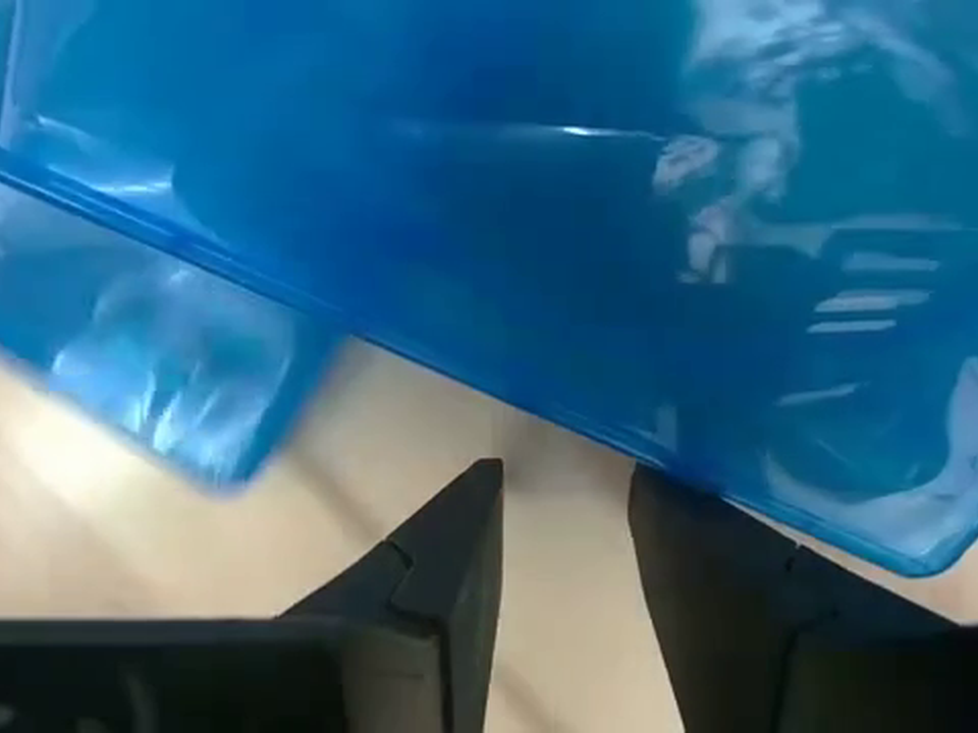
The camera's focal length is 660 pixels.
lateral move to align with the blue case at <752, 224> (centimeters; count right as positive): +2.1
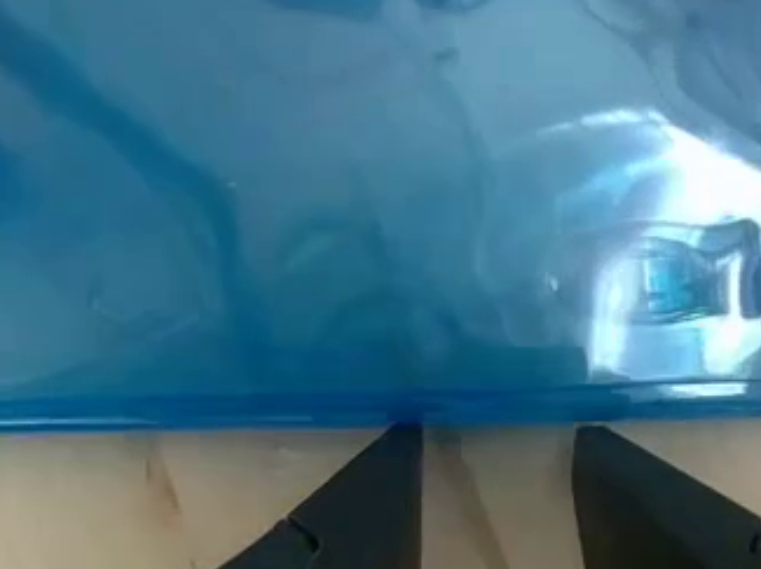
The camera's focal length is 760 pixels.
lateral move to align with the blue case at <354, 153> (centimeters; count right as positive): -2.1
